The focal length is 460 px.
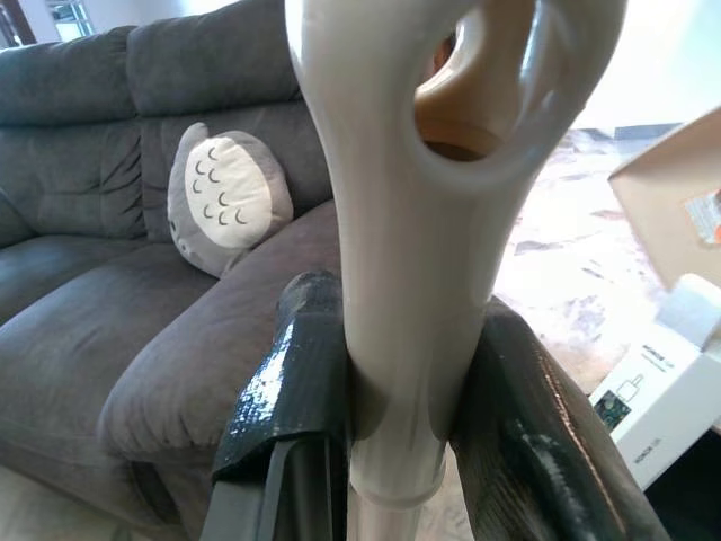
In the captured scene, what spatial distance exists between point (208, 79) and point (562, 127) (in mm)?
1065

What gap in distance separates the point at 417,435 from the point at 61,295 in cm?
104.0

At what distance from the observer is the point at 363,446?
0.276 feet

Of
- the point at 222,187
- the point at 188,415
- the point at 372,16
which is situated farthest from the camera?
the point at 222,187

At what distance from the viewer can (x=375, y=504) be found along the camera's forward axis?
0.316 ft

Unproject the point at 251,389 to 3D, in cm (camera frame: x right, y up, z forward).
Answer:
(-1.5, -1.7, 6.4)

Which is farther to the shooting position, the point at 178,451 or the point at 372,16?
the point at 178,451

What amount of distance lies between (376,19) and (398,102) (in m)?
0.012

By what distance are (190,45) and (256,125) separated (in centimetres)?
22.2

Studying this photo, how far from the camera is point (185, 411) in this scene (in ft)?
1.562

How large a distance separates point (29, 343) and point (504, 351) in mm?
982

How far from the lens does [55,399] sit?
72.3 cm

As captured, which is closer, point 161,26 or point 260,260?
point 260,260

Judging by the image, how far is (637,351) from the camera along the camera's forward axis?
0.304 metres

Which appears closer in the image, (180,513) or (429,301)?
(429,301)

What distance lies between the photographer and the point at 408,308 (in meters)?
0.062

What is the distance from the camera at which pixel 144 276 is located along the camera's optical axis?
92.9 cm

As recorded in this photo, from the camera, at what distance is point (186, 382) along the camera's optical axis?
49.6cm

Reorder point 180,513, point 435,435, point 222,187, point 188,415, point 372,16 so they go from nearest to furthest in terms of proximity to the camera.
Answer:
point 372,16, point 435,435, point 188,415, point 180,513, point 222,187

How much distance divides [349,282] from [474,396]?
1.05 inches

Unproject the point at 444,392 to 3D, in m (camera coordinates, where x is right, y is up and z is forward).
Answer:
(0.013, -0.020, 0.074)

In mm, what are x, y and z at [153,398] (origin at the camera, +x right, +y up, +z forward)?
(-229, -143, 500)

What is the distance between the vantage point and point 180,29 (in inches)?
38.44
